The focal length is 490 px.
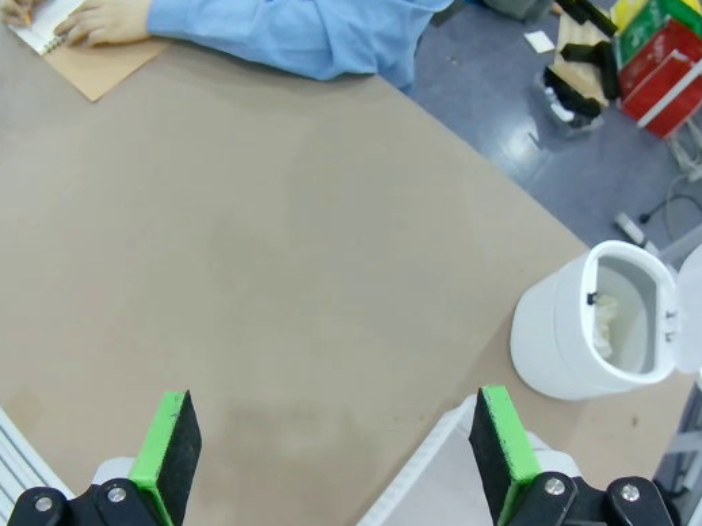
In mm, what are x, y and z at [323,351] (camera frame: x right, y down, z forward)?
(-27, 88, 482)

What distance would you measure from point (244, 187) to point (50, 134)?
0.26 m

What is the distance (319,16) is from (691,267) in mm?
488

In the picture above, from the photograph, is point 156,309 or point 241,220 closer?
point 156,309

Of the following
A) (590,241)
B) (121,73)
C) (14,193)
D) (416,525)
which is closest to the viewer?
(416,525)

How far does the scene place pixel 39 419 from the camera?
16.02 inches

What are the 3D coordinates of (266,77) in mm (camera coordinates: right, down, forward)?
(-106, -232, 583)

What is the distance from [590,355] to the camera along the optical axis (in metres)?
0.38

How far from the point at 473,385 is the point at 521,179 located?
1360 millimetres

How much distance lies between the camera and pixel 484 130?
174.3cm

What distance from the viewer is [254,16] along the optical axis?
0.53 meters

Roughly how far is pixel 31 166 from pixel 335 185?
0.37 meters

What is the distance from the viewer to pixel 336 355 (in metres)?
0.48

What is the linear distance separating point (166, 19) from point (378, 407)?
52.3cm

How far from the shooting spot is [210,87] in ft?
1.85

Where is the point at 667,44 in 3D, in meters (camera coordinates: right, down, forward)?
(1.342, -0.923, 1.636)

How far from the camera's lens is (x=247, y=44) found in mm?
538

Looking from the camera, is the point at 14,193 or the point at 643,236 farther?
the point at 643,236

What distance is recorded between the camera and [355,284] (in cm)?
51.1

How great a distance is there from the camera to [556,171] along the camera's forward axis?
173.6 centimetres

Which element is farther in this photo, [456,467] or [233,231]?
[233,231]

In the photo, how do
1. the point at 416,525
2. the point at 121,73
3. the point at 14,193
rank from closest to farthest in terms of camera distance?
the point at 416,525 < the point at 14,193 < the point at 121,73

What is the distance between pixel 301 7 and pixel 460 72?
1455 mm
